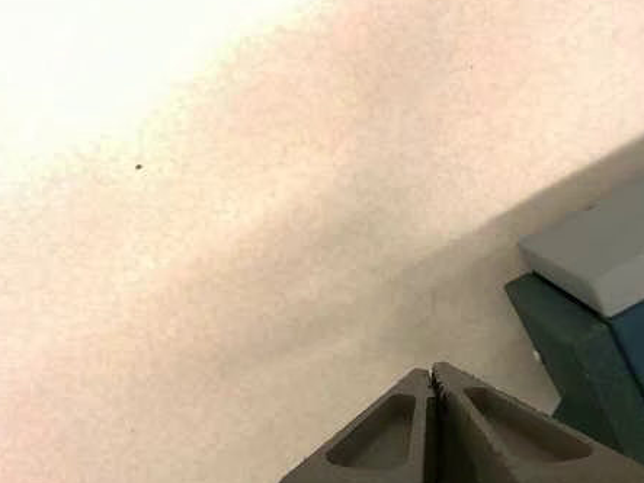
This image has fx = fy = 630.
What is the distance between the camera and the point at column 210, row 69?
0.230 m or so.
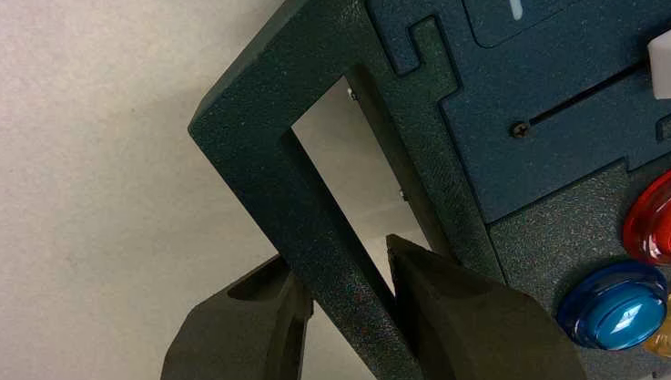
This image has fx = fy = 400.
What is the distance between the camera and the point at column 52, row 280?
0.193 m or so.
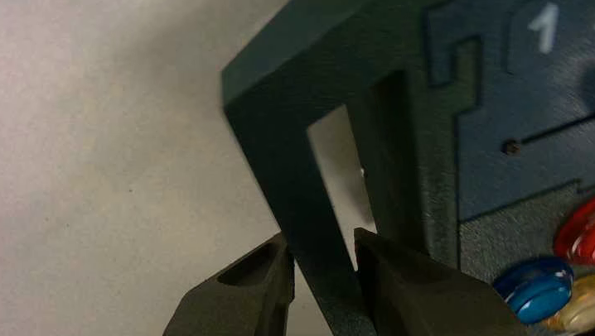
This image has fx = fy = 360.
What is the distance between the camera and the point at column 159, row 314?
0.240 m or so.
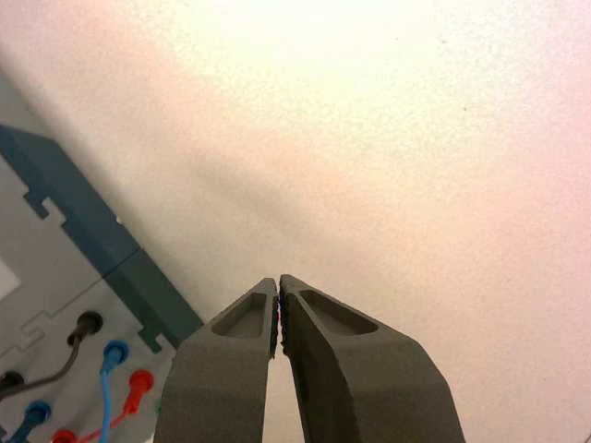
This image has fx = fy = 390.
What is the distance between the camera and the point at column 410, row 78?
0.330 m or so.
